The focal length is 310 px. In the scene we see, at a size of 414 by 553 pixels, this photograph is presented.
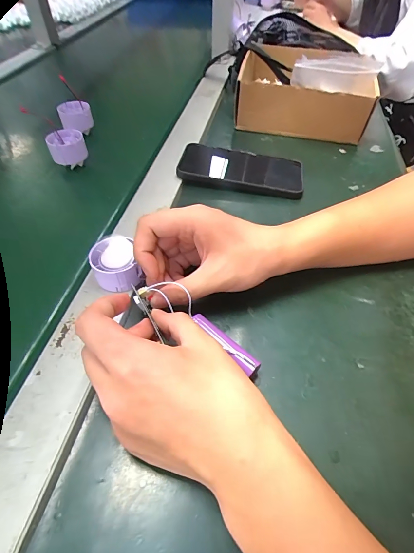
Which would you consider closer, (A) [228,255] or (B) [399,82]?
(A) [228,255]

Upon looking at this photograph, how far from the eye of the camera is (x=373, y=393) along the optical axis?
0.785 ft

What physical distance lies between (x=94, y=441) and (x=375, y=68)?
515 millimetres

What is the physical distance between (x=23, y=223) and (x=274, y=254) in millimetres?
1196

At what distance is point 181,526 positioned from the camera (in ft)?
0.615

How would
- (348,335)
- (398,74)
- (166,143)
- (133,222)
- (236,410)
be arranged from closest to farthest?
(236,410) → (348,335) → (133,222) → (166,143) → (398,74)

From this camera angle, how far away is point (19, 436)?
0.683 feet

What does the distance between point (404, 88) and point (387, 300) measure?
0.639m

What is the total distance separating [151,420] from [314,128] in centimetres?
48.5

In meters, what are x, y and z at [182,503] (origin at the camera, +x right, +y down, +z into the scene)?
(-0.015, 0.141, 0.195)

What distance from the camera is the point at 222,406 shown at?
6.61 inches

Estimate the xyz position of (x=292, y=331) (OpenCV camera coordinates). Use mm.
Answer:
(74, 48, 273)

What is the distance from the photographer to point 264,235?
26.9 centimetres

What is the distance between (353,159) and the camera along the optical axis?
1.547 feet

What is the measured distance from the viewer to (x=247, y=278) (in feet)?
0.857

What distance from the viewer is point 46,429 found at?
0.211 metres

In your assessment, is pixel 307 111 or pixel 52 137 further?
pixel 307 111

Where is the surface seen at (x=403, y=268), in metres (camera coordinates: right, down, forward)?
(0.203, -0.008, 0.325)

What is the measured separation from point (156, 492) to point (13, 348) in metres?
1.339

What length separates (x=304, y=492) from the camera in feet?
0.485

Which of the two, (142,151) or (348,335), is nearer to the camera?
(348,335)

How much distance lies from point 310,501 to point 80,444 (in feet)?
0.481

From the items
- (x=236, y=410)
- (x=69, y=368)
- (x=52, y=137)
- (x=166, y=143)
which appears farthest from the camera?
(x=166, y=143)
